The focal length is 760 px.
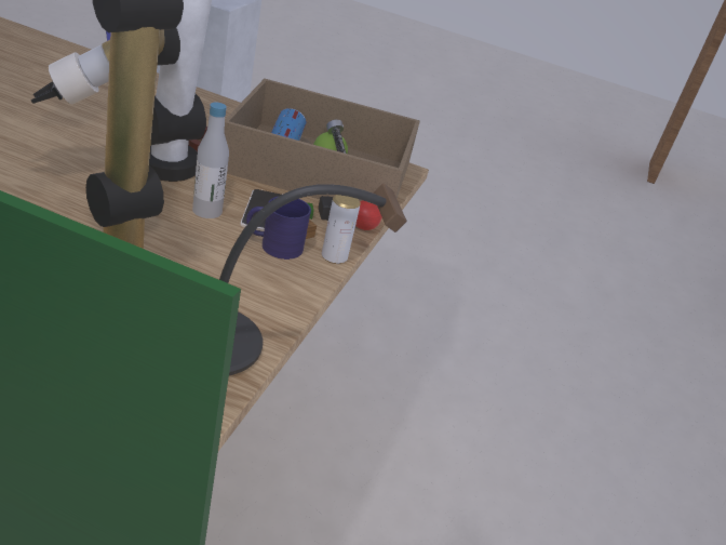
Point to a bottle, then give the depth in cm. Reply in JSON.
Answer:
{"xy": [212, 167], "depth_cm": 146.9}

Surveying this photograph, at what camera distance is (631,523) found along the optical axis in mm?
2180

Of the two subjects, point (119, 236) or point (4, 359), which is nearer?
point (4, 359)

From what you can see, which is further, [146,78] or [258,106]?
[258,106]

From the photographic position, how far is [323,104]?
1880 millimetres

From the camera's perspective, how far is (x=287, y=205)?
1494 mm

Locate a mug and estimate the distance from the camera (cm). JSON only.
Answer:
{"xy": [284, 230], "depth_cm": 143.5}

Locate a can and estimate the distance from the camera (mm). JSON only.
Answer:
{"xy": [340, 228], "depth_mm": 1444}

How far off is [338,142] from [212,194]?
0.37m

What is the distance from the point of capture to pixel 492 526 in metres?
2.07

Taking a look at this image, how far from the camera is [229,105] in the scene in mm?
2001

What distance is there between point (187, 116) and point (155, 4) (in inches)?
23.59

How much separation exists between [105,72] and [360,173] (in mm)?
553

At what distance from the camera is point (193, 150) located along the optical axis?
168.2 centimetres

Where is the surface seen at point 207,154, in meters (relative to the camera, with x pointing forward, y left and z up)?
(1.455, 0.296, 0.226)

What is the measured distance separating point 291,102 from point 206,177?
1.613ft

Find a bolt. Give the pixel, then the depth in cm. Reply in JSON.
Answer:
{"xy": [336, 134], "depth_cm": 174.9}

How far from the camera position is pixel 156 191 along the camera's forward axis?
1176 mm

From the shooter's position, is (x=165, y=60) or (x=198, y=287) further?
(x=165, y=60)

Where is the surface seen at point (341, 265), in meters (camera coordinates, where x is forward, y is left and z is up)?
(1.494, 0.041, 0.014)

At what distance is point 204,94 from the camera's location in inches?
79.73
